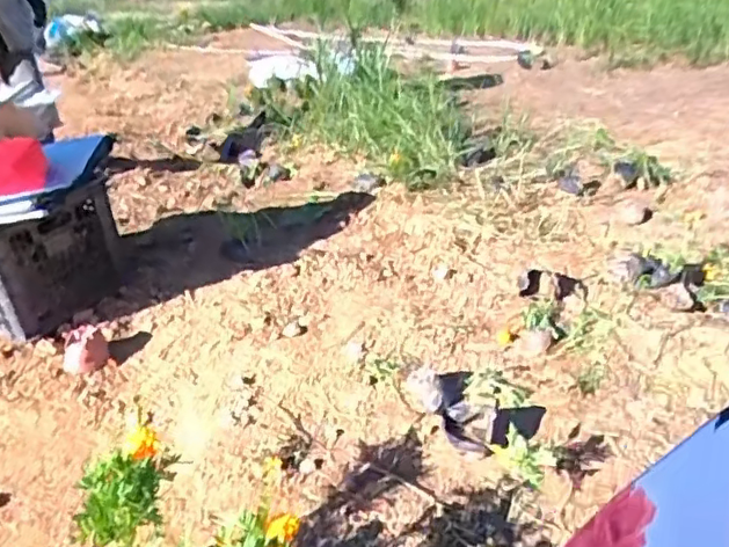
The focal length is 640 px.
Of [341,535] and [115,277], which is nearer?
[341,535]

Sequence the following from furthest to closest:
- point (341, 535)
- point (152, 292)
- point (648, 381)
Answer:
point (152, 292), point (648, 381), point (341, 535)

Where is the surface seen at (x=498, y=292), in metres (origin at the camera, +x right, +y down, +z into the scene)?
(0.294, 0.042, 1.422)

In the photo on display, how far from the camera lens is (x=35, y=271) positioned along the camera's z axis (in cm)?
131.3

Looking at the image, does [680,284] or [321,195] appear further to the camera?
[321,195]

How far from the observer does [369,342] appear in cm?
128.2

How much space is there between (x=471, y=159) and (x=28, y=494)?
1.52m

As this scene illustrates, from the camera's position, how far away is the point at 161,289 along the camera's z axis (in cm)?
154.9

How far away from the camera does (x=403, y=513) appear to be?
0.92m

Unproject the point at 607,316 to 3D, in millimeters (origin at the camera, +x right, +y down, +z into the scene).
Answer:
(471, 84, 1265)

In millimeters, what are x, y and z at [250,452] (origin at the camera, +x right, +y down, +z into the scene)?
(-184, 290, 1036)

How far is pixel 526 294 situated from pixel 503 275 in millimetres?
126

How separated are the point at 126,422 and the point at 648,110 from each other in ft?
6.78

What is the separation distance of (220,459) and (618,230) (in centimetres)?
110.5

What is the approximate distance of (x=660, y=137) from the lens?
2.13 metres

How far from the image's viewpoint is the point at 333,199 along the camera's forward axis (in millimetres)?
2084

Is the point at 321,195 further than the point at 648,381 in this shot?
Yes

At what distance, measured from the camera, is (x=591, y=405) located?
1080 millimetres

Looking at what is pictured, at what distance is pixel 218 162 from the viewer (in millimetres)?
2682

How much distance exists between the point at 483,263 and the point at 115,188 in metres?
1.38

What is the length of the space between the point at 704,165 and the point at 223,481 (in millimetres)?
1636

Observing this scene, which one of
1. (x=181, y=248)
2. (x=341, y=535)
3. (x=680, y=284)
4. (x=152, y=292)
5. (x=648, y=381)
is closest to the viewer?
(x=341, y=535)

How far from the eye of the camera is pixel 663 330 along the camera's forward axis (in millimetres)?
1203
